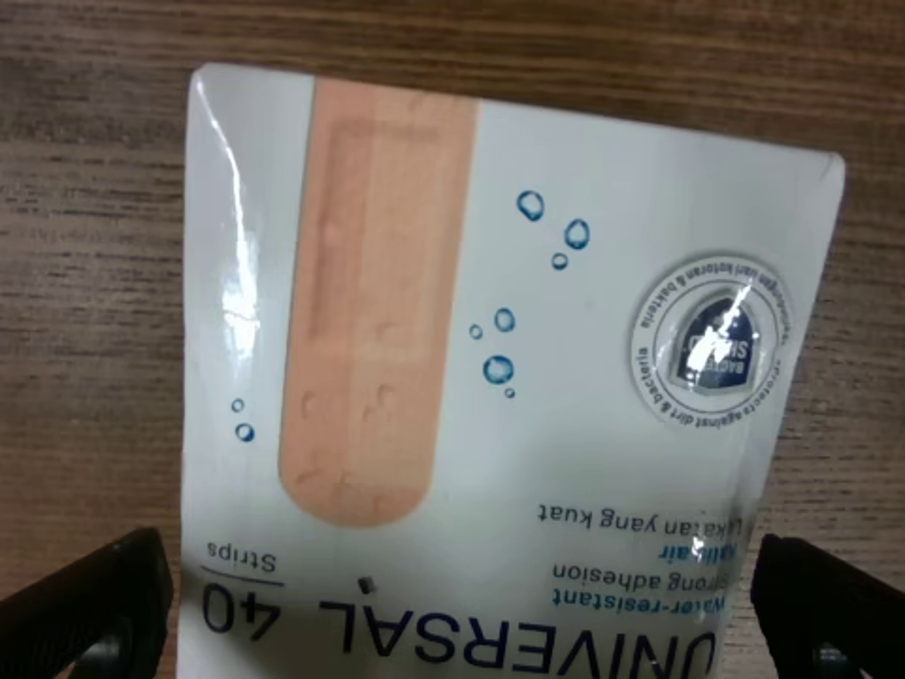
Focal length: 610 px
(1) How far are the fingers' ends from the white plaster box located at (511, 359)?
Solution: Around 1.4 inches to the white plaster box located at (511, 359).
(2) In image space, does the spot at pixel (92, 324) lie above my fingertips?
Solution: Yes.
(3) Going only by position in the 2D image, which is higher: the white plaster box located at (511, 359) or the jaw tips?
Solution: In the 2D image, the white plaster box located at (511, 359) appears higher than the jaw tips.
